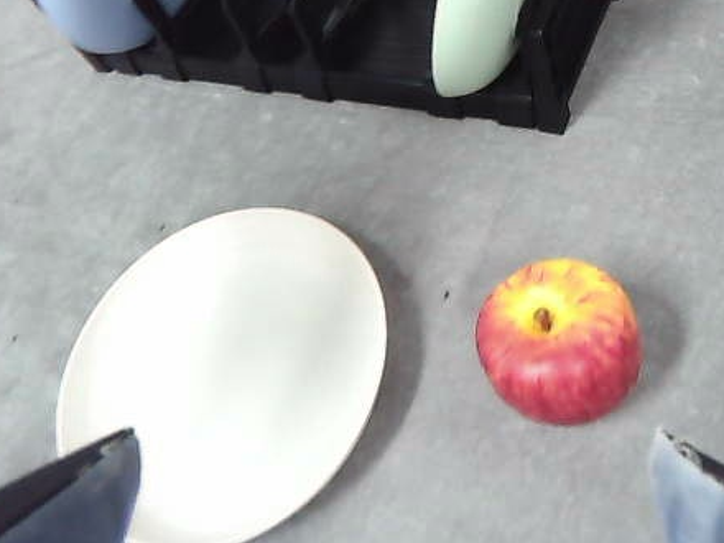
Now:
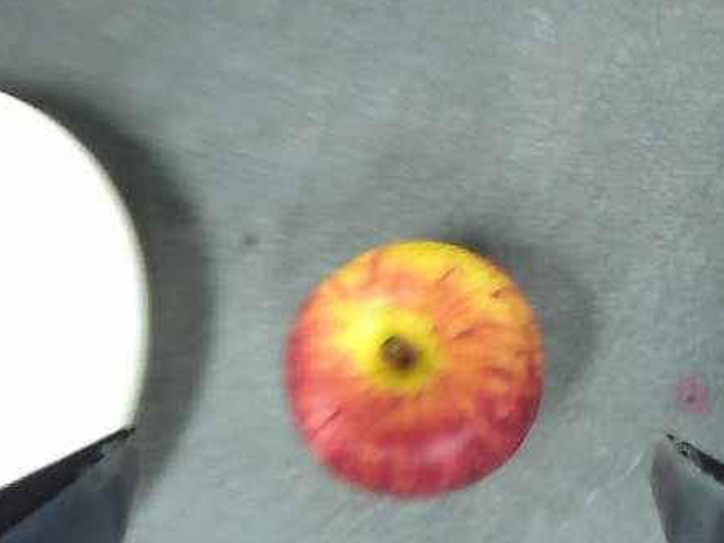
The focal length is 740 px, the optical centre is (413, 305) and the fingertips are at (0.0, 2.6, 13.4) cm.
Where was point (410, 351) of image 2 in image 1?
[552, 314]
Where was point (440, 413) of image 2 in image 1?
[570, 342]
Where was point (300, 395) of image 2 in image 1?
[486, 343]
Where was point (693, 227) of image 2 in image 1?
out of view
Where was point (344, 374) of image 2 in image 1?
[512, 329]
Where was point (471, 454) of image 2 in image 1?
[591, 370]
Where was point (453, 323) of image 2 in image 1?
[576, 294]
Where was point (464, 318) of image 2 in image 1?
[583, 290]
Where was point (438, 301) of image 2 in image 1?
[566, 284]
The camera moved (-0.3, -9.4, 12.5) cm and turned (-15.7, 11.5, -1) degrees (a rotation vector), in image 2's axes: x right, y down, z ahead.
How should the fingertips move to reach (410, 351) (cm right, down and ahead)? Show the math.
Same point in image 1: (552, 314)
Lens distortion: small
Corrected for the turn = (552, 314) rotated by (15.7, -11.5, 1) degrees = (405, 109)
Parallax in y = 109 - 351 = -242 px
Pixels from centre = 109 - 305 = -196 px
Depth = (focal length · move down - pixels from centre · move ahead) / parallax = (740 · (-9.4) - (-196) · 12.5) / (-242) = (-6956 - (-2450)) / (-242) = -4506 / (-242) = 18.6 cm
Right of the camera = (x - centre x) · depth / focal length = (410 - 413) · 18.6 / 740 = -0.1 cm
Down from the camera = (y - centre y) · depth / focal length = (351 - 305) · 18.6 / 740 = 1.2 cm
Offset = (right, down, depth) - fingertips = (-0.1, 1.2, 18.6) - (0.0, 2.6, 13.4) = (-0.1, -1.4, 5.2) cm
Would the fingertips close on that exact spot? no
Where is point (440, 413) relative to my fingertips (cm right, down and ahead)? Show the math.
Same point in image 1: (570, 342)
Lens distortion: small
Corrected for the turn = (570, 342) rotated by (15.7, -11.5, 1) degrees = (421, 139)
Parallax in y = 139 - 413 = -274 px
Pixels from centre = 139 - 305 = -166 px
Depth = (focal length · move down - pixels from centre · move ahead) / parallax = (740 · (-9.4) - (-166) · 12.5) / (-274) = (-6956 - (-2075)) / (-274) = -4881 / (-274) = 17.8 cm
Right of the camera = (x - centre x) · depth / focal length = (440 - 413) · 17.8 / 740 = 0.6 cm
Down from the camera = (y - centre y) · depth / focal length = (413 - 305) · 17.8 / 740 = 2.6 cm
Offset = (right, down, depth) - fingertips = (0.6, 2.6, 17.8) - (0.0, 2.6, 13.4) = (0.6, 0.0, 4.4) cm
Would the fingertips close on that exact spot? no
